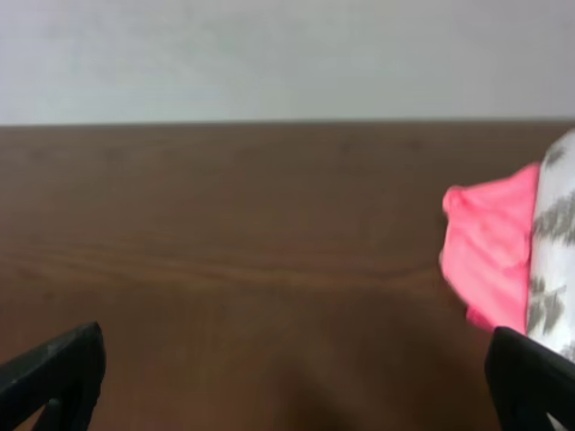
[INFO] camera range gap pixel x=392, y=194 over pixel x=259, y=309 (inches): 5
[INFO] camera range gap pixel x=290, y=218 over pixel x=324, y=333 (inches): 5
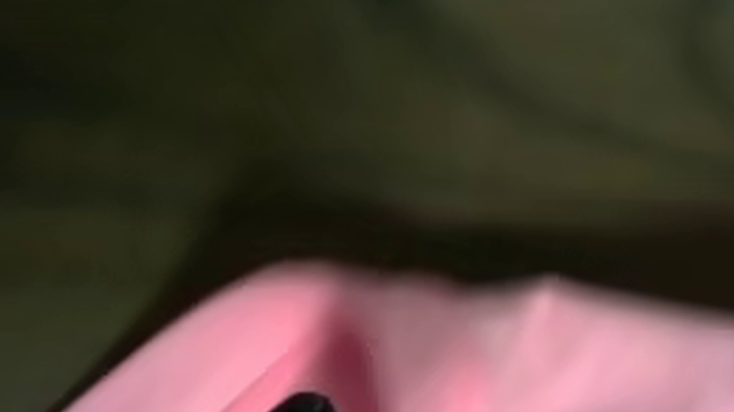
[INFO] camera range gap pixel x=430, y=103 over pixel x=142, y=63 (inches): 1
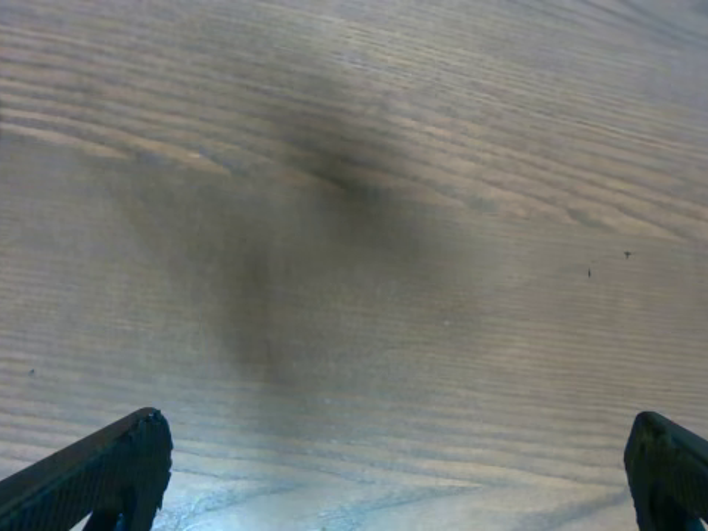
[INFO] camera range gap pixel x=444, y=171 over pixel x=77, y=273 (inches): 2
